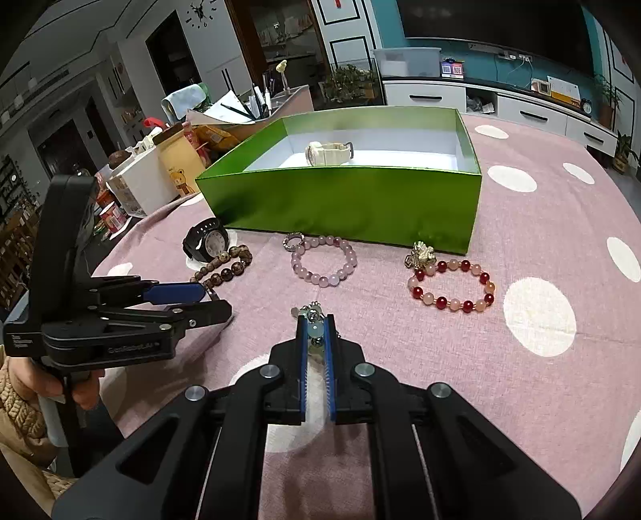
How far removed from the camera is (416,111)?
0.882 ft

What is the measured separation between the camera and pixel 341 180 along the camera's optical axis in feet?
0.58

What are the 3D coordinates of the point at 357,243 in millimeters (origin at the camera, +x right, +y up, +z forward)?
(36, 15, 217)

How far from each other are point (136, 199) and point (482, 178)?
560 millimetres

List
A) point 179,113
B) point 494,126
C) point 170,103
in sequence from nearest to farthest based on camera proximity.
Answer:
point 494,126, point 170,103, point 179,113

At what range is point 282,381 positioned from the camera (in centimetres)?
7.3

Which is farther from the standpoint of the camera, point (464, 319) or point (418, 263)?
point (418, 263)

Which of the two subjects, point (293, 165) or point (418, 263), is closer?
point (418, 263)

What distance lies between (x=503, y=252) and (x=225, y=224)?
11.65 inches

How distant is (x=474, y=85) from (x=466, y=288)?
1786mm

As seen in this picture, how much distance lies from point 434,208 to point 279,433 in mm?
181

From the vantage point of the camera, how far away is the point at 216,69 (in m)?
2.04

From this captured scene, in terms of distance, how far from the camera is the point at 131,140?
115.50 inches

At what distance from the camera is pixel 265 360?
15.9cm

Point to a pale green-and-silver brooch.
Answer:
(315, 330)

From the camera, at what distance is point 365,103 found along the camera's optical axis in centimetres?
148.6

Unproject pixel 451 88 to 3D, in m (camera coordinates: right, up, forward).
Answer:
(0.908, 1.167, 1.180)

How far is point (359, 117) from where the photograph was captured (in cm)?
31.1
